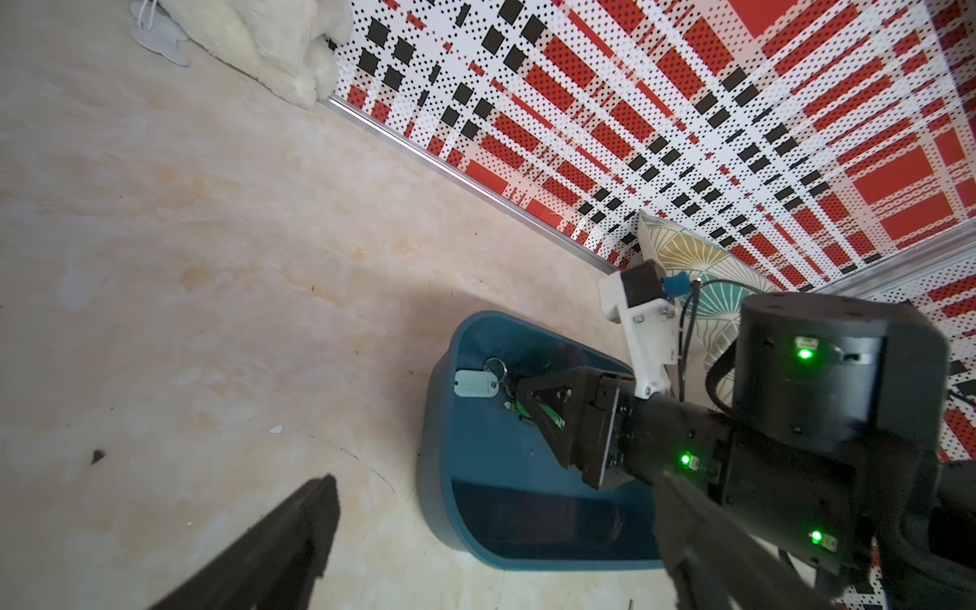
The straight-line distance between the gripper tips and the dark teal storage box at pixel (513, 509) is 9in.
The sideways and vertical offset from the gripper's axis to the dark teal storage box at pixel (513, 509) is 1in to the right and 7in down.
